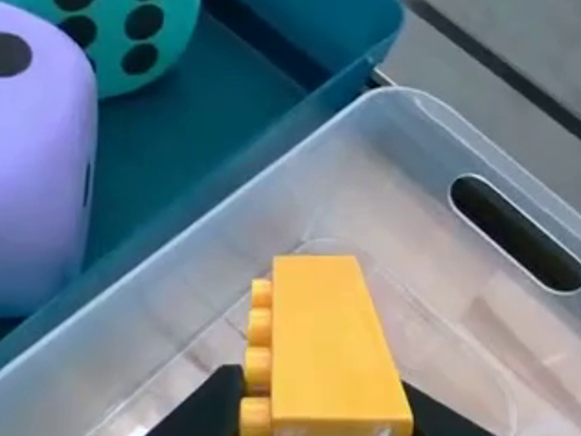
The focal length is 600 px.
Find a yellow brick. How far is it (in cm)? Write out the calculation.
Pixel: (324, 420)
Opposite edges: (239, 421), (412, 421)
Size in the image = 412 - 239 = 173 px
Actual size ~ 2.4 cm
Depth = focal length * actual size / size in the image = 600 * 2.4 / 173 = 8.3 cm
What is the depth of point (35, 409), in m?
0.17
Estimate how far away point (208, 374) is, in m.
0.23
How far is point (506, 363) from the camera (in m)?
0.26
